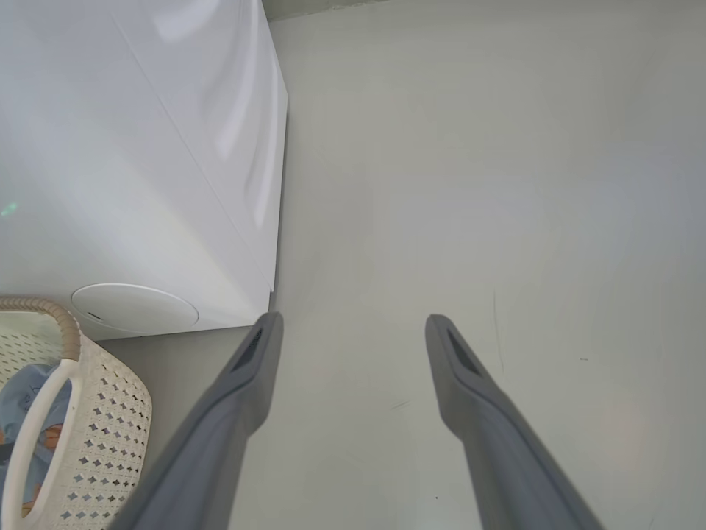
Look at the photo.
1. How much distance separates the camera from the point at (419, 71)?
0.585 metres
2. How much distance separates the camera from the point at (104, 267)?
0.262 metres
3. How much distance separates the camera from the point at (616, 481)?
0.269 metres
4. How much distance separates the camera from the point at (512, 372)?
0.324 metres
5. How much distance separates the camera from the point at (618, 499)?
0.263 metres
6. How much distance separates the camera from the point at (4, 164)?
0.178 metres
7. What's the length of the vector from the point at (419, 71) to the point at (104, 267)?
0.542 metres
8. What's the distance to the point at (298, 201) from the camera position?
0.471 metres
